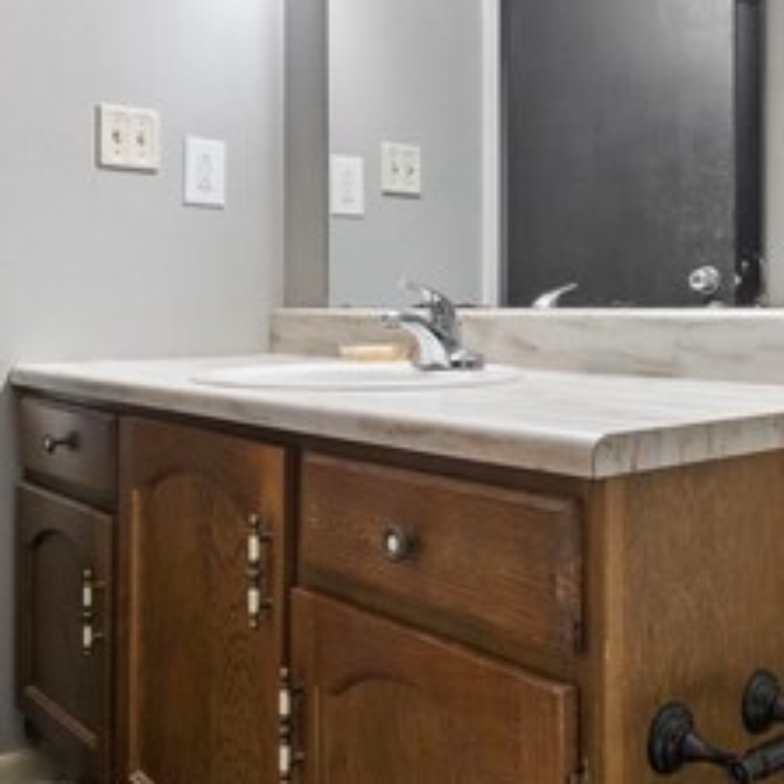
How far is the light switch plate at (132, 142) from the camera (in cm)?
188.1
